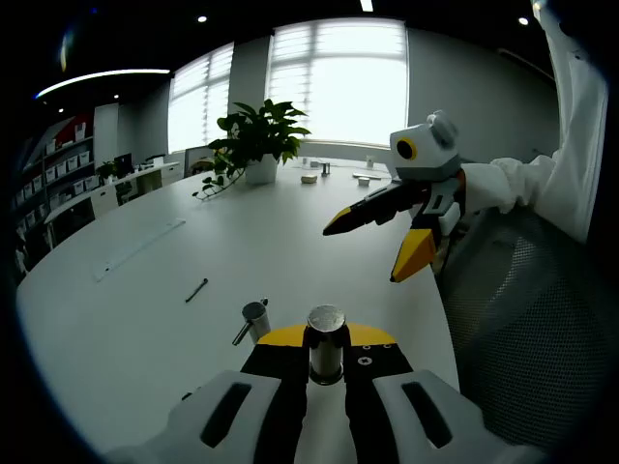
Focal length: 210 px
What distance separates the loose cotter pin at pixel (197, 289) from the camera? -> Depth: 0.240 metres.
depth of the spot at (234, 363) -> Looks like 0.157 metres.
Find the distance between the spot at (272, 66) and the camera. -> Roughly 1.973 metres.
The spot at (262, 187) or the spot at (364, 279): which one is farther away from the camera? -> The spot at (262, 187) is more distant.
